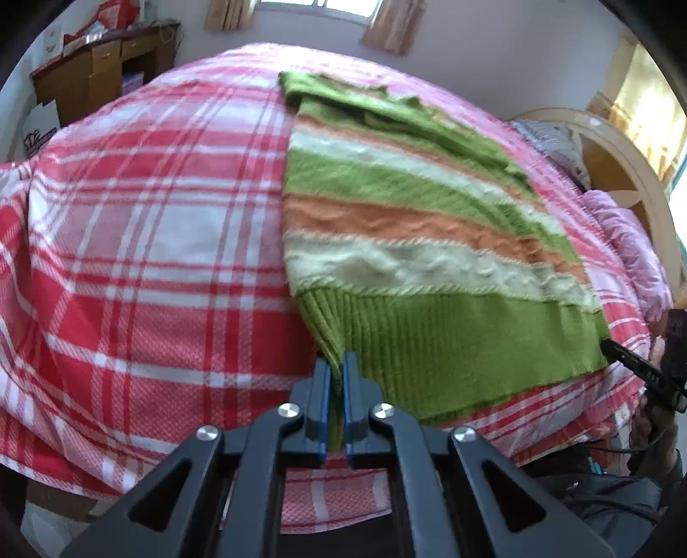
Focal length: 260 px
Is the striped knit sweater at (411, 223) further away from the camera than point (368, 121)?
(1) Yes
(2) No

2

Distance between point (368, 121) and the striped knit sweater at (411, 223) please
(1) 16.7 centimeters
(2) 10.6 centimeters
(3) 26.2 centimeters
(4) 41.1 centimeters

1

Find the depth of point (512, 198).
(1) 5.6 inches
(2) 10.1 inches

2

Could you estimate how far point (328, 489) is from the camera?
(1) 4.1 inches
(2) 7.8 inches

1

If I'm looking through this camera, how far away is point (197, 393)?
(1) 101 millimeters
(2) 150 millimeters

1

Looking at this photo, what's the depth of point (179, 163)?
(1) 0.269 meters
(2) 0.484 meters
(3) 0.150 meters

3

